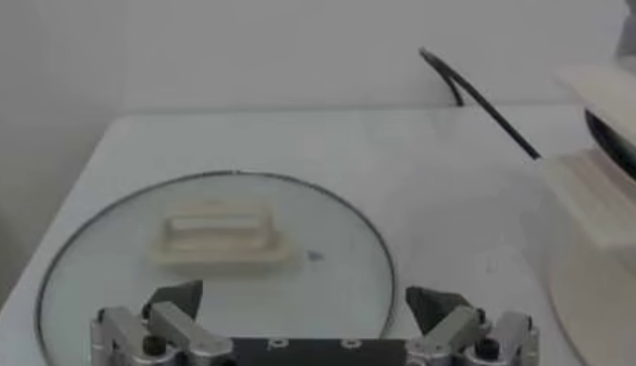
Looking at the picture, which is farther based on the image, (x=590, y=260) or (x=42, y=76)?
(x=42, y=76)

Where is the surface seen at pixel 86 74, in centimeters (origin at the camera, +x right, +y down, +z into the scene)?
(-28.1, -13.1, 58.9)

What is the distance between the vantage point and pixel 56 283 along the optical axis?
383 millimetres

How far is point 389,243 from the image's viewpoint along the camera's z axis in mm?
447

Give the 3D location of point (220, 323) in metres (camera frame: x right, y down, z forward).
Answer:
(-0.070, 0.100, 0.360)

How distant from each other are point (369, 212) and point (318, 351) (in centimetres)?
32.8

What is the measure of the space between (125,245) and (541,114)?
1.740 ft

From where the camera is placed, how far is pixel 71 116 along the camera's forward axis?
61.5 cm

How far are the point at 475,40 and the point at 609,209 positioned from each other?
1.296 ft

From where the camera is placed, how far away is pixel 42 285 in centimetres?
37.8

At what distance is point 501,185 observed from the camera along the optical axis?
0.527 metres

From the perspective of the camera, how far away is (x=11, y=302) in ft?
1.223

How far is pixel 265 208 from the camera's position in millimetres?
380

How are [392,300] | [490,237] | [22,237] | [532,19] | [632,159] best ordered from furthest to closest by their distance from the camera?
[22,237] > [532,19] > [490,237] > [392,300] > [632,159]

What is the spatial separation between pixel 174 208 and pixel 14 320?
0.143 meters

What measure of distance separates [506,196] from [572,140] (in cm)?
16.4

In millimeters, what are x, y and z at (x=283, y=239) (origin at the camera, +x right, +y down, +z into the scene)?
(-28, 44, 398)

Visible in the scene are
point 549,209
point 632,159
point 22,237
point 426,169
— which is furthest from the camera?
point 22,237

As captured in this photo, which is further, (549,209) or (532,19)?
(532,19)

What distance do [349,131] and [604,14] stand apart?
1.101 feet

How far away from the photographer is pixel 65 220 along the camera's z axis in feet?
1.469

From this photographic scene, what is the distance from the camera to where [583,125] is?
0.646m

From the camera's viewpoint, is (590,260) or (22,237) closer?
(590,260)
